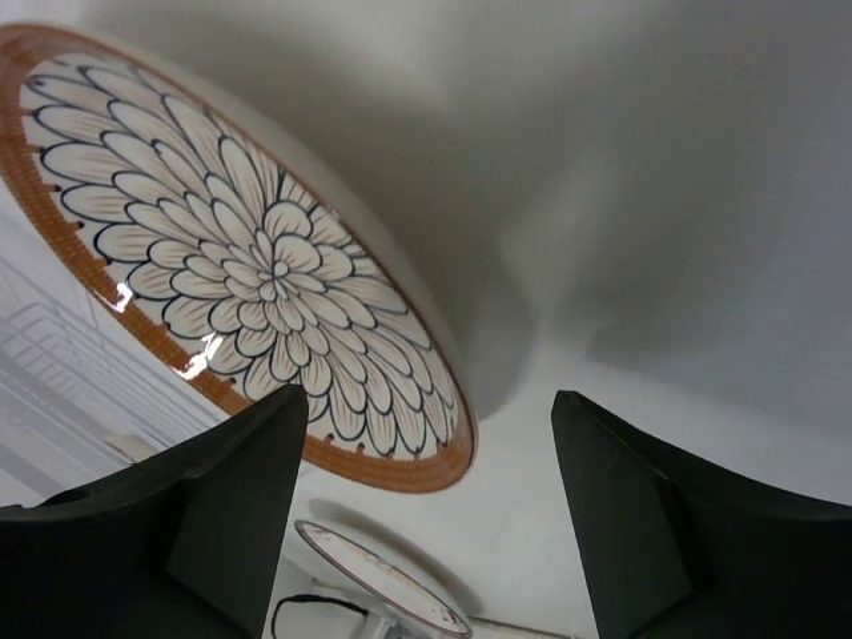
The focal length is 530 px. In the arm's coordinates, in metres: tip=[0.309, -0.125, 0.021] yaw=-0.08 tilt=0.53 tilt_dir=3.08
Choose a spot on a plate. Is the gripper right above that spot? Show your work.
Plate: pixel (246, 278)
Where the gripper would land: (491, 305)
Offset right in the picture ≈ -0.115 m
Offset up in the picture ≈ -0.038 m, after correcting for the viewing angle (in raw pixels, the point is above the landing spot)
Picture right, in the arm's axes = (cos(yaw), sin(yaw)) = (cos(-0.08), sin(-0.08)) = (0.997, -0.080)
Picture up, in the arm's axes = (-sin(yaw), cos(yaw)) = (0.080, 0.997)
Move = offset right × picture right + offset up × picture up = -0.115 × (0.997, -0.080) + (-0.038) × (0.080, 0.997) = (-0.118, -0.029) m
Goal = tip + move = (0.309, -0.125) + (-0.118, -0.029) = (0.191, -0.154) m
Length of the move = √((-0.118)² + (-0.029)²) = 0.122 m
Lined up (within 0.02 m)? 0.122 ≥ 0.02, so no
